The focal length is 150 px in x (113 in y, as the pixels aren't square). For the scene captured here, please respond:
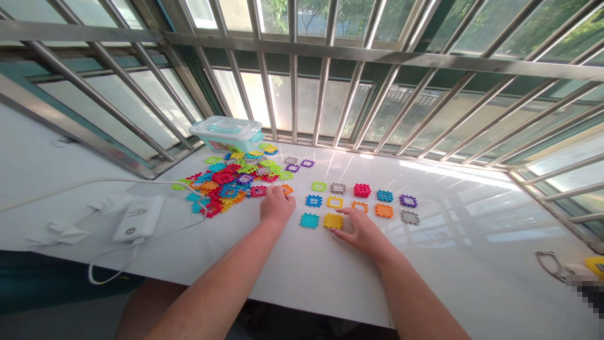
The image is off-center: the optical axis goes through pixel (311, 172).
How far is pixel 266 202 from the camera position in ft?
1.349

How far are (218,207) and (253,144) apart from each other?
0.344 m

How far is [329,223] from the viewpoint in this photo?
0.414m

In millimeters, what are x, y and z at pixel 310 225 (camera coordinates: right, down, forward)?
(-4, 202, 418)

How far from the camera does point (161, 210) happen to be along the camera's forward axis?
42.8cm

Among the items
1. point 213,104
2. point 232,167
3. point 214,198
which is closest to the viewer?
point 214,198

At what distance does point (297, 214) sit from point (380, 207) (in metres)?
0.271

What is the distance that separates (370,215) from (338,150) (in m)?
0.401

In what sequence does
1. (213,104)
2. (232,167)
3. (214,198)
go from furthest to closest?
(213,104)
(232,167)
(214,198)

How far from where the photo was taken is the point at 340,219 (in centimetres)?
42.9

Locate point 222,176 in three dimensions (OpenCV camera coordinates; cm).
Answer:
(-31.4, 1.8, 51.5)

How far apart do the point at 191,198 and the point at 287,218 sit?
332 mm

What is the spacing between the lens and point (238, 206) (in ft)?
1.491

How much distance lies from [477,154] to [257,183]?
0.926 m

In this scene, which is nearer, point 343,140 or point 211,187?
point 211,187

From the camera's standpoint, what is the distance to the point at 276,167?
577 millimetres

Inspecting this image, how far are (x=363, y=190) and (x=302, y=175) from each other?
501mm

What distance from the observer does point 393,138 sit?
12.279ft

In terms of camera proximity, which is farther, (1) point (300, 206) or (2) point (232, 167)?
(2) point (232, 167)

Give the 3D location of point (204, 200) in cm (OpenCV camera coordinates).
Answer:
(-34.1, 11.8, 46.6)

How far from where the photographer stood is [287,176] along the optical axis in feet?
1.816

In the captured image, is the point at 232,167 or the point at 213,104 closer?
the point at 232,167

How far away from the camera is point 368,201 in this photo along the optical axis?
1.618ft
